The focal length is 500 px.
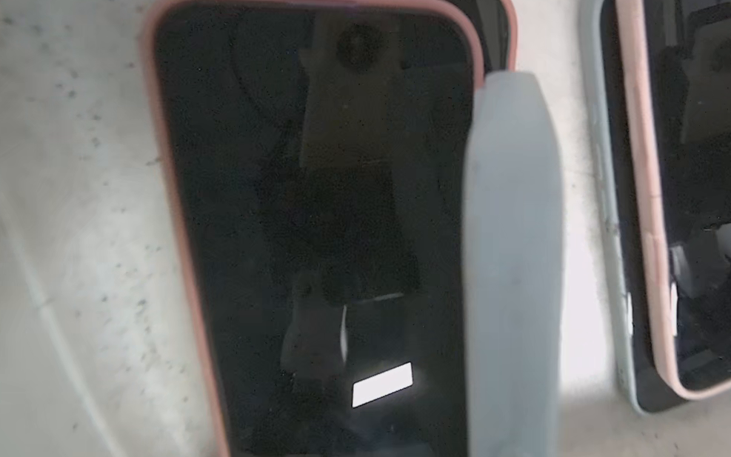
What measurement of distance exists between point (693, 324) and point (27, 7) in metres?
0.197

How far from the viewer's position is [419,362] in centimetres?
14.5

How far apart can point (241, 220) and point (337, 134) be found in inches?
1.20

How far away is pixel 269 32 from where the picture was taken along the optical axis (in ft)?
0.393

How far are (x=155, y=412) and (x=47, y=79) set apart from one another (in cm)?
8.9

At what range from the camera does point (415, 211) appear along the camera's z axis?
5.18 inches

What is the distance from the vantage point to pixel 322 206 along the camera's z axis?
13.2 cm

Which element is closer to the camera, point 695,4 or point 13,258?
point 695,4

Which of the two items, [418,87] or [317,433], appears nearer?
[418,87]

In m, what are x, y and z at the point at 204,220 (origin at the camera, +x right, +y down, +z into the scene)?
(-0.036, -0.002, 0.132)

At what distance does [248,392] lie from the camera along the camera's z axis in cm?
14.6

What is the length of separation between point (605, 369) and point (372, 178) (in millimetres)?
112

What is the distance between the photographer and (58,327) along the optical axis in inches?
5.97

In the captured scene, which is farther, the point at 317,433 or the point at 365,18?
the point at 317,433

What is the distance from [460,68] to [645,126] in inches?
2.18

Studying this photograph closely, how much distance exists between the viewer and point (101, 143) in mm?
142

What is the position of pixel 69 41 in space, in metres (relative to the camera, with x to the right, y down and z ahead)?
(-0.065, -0.040, 0.135)

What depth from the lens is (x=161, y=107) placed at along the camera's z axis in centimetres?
12.4

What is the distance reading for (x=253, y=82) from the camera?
123 millimetres

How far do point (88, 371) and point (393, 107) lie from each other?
4.23 inches

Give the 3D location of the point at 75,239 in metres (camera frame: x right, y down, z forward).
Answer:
(-0.070, 0.003, 0.149)
